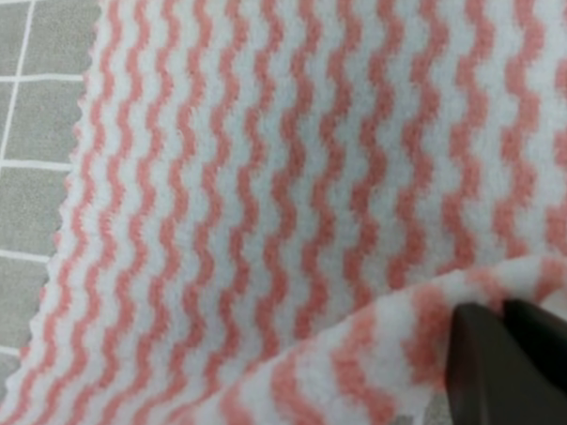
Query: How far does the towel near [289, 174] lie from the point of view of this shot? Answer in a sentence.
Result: Seen from the camera, the towel near [289, 174] lies at a depth of 7.7 inches.
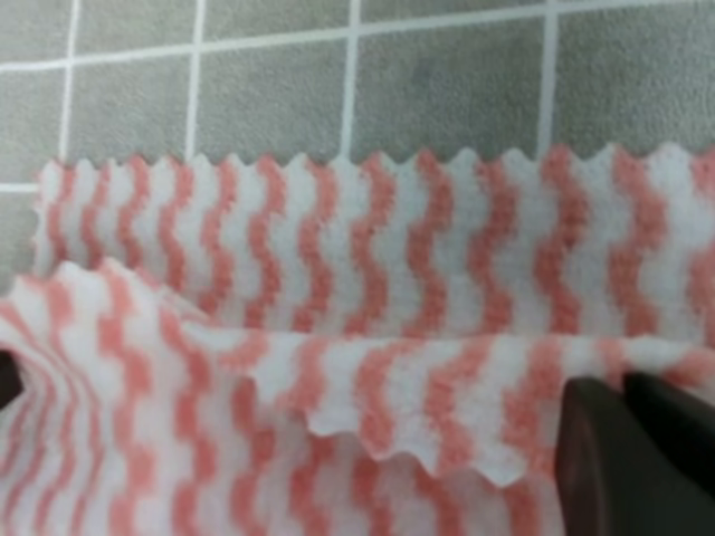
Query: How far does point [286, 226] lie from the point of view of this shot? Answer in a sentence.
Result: Seen from the camera, point [286, 226] lies at a depth of 6.6 inches.
